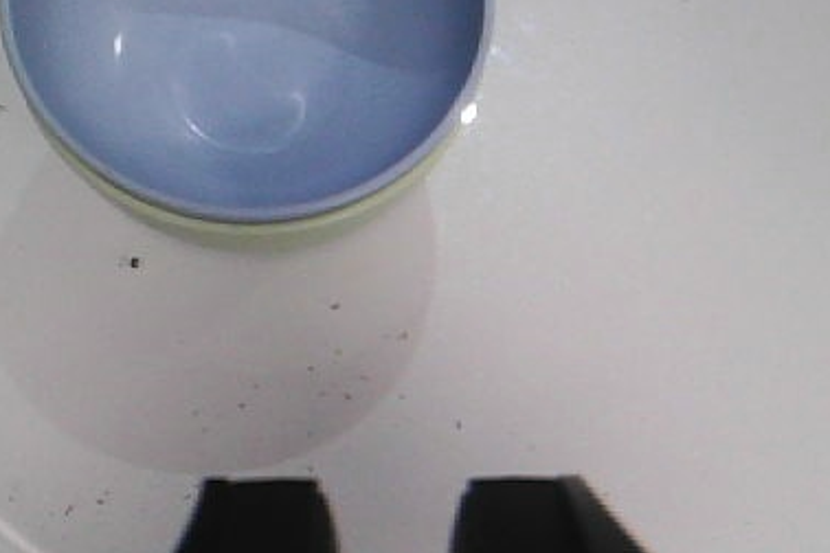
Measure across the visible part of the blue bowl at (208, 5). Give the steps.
Physical size ≈ 13.4 cm
Edges: (1, 5), (488, 5)
Apparent size = 488 − 1 = 487 px
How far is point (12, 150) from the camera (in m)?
0.36
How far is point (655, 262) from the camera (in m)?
0.35
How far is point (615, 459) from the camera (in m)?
0.33
